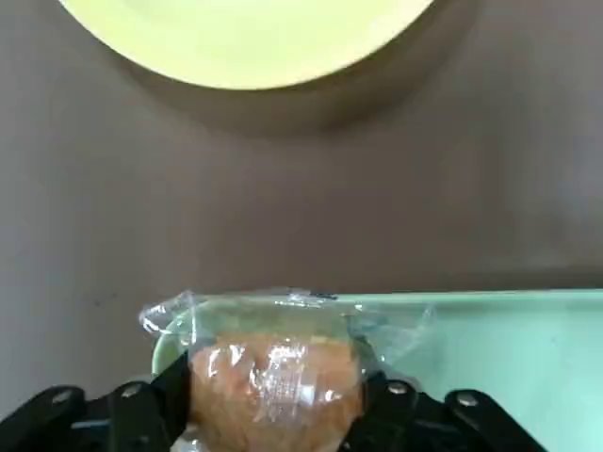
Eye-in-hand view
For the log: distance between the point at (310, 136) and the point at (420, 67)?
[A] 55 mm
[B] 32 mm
A
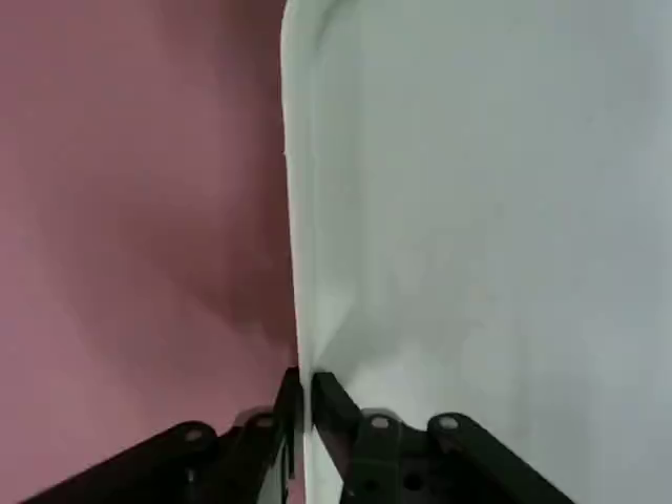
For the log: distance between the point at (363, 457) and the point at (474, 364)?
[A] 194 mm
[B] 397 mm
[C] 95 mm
C
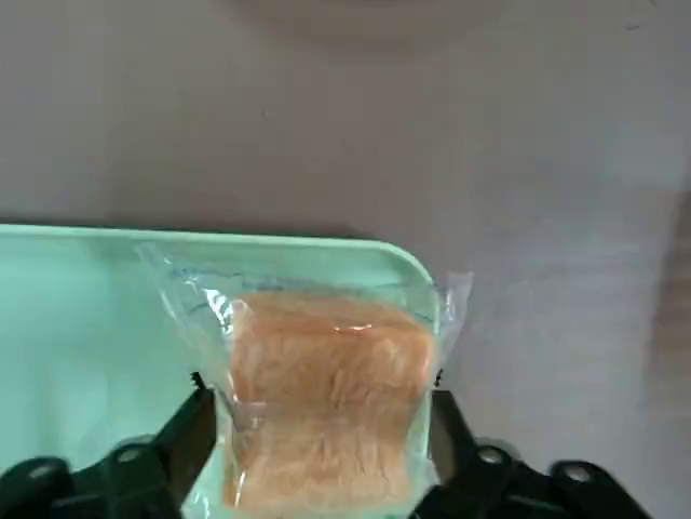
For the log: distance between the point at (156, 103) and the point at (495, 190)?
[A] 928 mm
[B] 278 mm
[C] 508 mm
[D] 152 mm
D
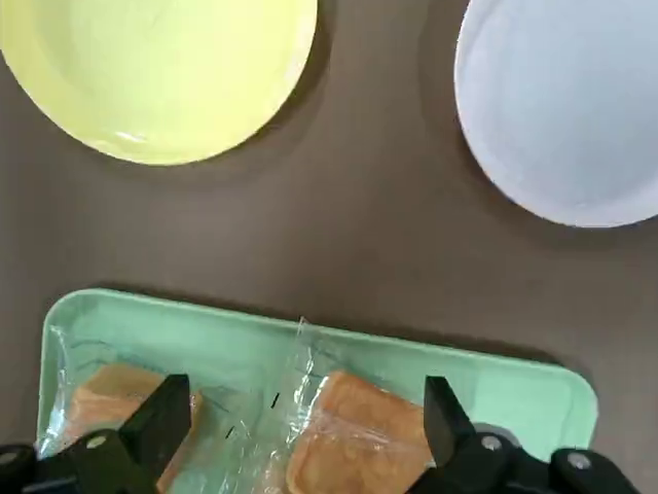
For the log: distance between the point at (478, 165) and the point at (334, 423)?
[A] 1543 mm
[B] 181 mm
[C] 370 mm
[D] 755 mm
B
